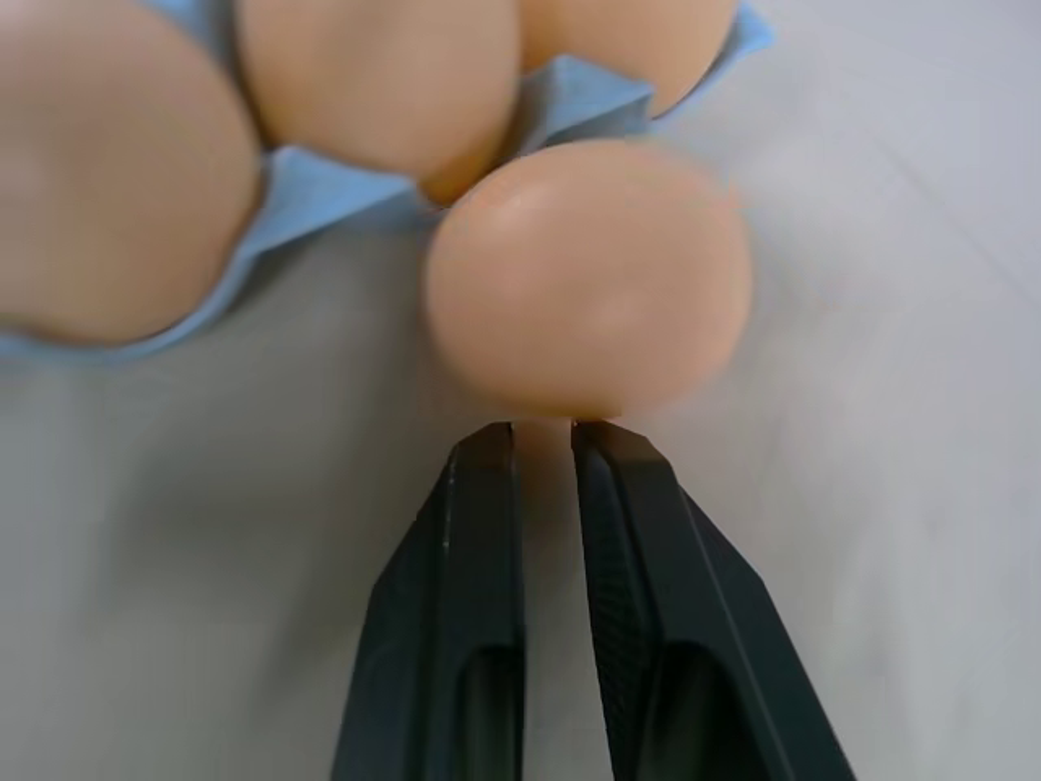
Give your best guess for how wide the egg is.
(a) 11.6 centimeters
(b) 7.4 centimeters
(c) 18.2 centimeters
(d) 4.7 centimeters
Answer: (d)
